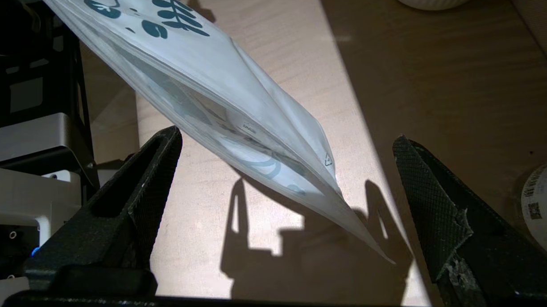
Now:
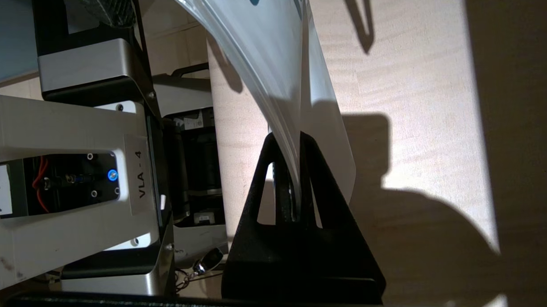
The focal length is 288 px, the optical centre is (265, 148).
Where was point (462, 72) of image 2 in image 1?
[348, 100]
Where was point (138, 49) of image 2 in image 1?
[79, 123]
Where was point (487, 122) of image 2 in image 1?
[375, 137]
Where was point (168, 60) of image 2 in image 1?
[122, 148]
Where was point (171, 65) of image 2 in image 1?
[125, 152]
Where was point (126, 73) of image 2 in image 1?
[64, 143]
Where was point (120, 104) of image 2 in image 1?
[55, 173]
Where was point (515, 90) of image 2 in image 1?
[390, 110]
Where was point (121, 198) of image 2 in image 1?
hidden
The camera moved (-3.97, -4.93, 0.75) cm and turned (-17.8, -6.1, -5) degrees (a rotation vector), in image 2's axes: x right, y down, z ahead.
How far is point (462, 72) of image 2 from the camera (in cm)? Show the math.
Match in image 1: (348, 100)
Lens distortion: small
Without the rotation = (348, 100) rotated by (17.8, 6.1, 5) degrees = (403, 6)
Shift in y = 6 - 72 = -66 px
Pixels from centre = 6 - 148 = -142 px
Depth = (focal length · move down - pixels from centre · move ahead) / shift = (288 · (-4.93) - (-142) · 0.75) / (-66) = (-1419.84 - (-106.5)) / (-66) = -1313.34 / (-66) = 19.9 cm
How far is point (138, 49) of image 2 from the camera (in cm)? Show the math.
Match in image 1: (79, 123)
Lens distortion: small
Without the rotation = (79, 123) rotated by (17.8, 6.1, 5) degrees = (113, 16)
Shift in y = 16 - 49 = -33 px
Pixels from centre = 16 - 148 = -132 px
Depth = (focal length · move down - pixels from centre · move ahead) / shift = (288 · (-4.93) - (-132) · 0.75) / (-33) = (-1419.84 - (-99)) / (-33) = -1320.84 / (-33) = 40.0 cm
